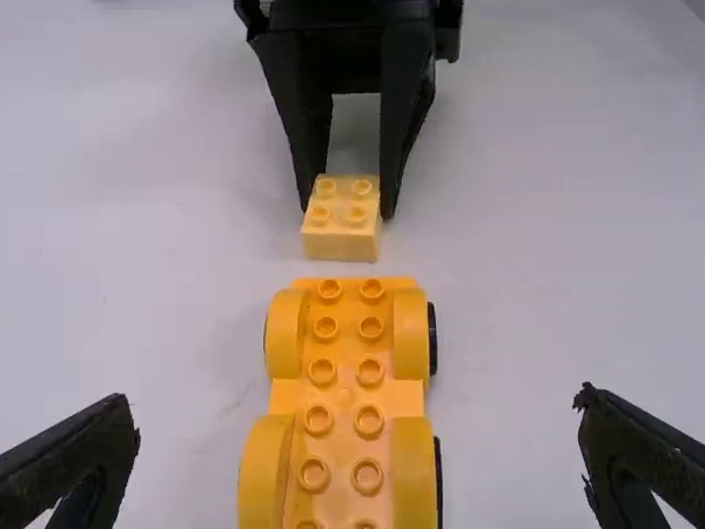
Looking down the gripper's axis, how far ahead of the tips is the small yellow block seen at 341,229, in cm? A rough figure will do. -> I'd say 11 cm.
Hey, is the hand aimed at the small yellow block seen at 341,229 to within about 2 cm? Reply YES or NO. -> YES
